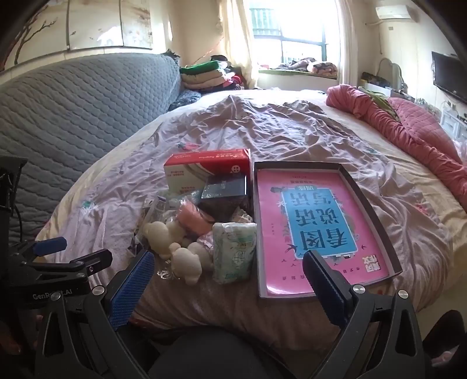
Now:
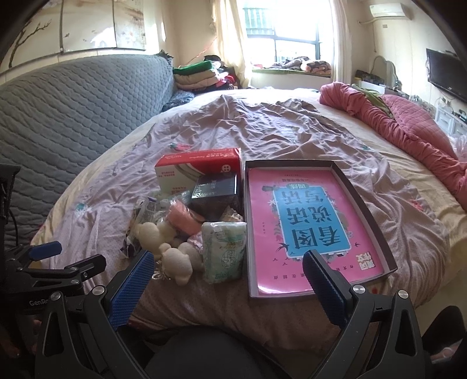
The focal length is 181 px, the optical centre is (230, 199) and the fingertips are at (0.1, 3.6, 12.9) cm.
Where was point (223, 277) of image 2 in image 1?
[233, 277]
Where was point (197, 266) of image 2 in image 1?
[207, 266]
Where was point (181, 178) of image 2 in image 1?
[190, 177]
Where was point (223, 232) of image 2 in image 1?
[234, 233]
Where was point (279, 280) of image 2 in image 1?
[287, 281]
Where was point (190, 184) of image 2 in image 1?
[199, 184]
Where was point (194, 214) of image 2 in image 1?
[203, 214]
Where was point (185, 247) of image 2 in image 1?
[195, 247]
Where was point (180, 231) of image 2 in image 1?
[190, 231]
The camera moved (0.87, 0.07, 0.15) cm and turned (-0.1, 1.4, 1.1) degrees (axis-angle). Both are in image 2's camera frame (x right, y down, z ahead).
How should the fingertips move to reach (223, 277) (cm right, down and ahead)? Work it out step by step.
Match in image 1: (233, 277)
Lens distortion: small
Corrected for the turn = (233, 277) rotated by (0.1, -1.4, -1.1) degrees = (230, 277)
Disparity in x = 230 - 223 = 7 px, too small to triangulate
Depth ≈ 21.0 cm
Right of the camera ≈ -0.8 cm
Down from the camera ≈ 9.7 cm
From the fingertips = (right, down, depth) - fingertips = (-0.8, 9.7, 21.0) - (0.1, 3.6, 12.9) = (-0.9, 6.1, 8.1) cm
Would the fingertips close on that exact spot? no
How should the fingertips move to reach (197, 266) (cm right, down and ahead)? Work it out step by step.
Match in image 1: (207, 266)
Lens distortion: small
Corrected for the turn = (207, 266) rotated by (0.1, -1.4, -1.1) degrees = (204, 266)
Disparity in x = 204 - 197 = 7 px, too small to triangulate
Depth ≈ 23.4 cm
Right of the camera ≈ -4.5 cm
Down from the camera ≈ 9.2 cm
From the fingertips = (right, down, depth) - fingertips = (-4.5, 9.2, 23.4) - (0.1, 3.6, 12.9) = (-4.6, 5.6, 10.5) cm
Would the fingertips close on that exact spot? no
